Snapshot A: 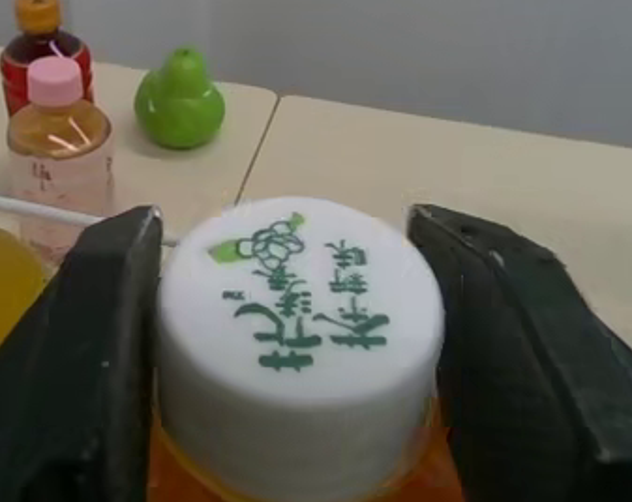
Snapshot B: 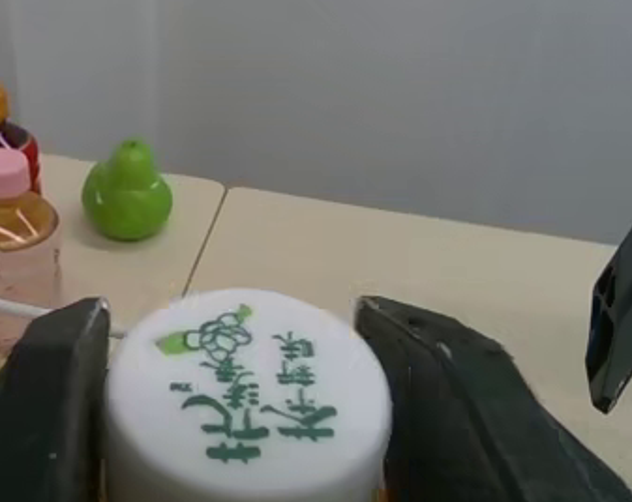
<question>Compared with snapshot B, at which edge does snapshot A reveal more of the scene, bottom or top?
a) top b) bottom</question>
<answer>b</answer>
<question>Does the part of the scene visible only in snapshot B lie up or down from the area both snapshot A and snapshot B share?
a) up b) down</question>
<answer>a</answer>
